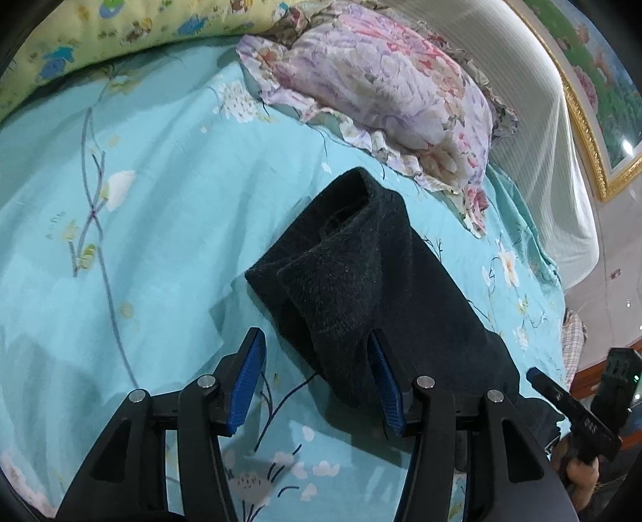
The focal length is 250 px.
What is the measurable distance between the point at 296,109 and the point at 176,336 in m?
0.228

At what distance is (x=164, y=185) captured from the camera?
11.9cm

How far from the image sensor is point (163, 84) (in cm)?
13.7

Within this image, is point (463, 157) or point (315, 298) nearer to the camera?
point (315, 298)

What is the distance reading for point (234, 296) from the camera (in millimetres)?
130

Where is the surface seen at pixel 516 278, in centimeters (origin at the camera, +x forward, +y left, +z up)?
(41.1, -44.0, -1.7)

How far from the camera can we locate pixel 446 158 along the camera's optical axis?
29.4cm

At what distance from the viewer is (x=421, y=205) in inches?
10.79

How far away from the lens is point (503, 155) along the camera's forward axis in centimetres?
37.7

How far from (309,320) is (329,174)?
0.472ft

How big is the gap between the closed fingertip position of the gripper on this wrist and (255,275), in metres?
0.045

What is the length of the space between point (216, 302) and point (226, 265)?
2.2cm

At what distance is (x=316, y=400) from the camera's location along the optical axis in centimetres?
13.0

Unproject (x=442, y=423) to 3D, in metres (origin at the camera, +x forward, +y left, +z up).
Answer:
(0.055, -0.037, -0.044)

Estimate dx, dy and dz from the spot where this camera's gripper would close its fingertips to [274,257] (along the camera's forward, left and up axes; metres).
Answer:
(0.015, 0.024, 0.042)

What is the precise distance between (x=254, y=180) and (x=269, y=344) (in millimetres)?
110

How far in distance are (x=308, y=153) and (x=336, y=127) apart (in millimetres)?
66

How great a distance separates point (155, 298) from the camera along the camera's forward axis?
10.5 centimetres

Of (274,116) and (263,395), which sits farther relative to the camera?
(274,116)

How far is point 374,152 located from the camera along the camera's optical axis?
261 millimetres

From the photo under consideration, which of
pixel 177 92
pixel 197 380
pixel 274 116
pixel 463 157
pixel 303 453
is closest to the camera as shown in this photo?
pixel 197 380

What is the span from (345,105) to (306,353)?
26.9 cm

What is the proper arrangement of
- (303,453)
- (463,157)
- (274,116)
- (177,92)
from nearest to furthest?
(303,453) < (177,92) < (274,116) < (463,157)

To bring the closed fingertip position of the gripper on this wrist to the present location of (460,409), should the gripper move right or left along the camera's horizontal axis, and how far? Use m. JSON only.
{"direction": "right", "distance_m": 0.050}

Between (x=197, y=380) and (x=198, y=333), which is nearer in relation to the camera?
(x=197, y=380)

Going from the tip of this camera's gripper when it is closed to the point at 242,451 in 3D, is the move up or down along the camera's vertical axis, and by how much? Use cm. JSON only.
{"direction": "down", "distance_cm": 5.8}

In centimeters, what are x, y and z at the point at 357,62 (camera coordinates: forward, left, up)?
(21.3, -5.0, 24.6)
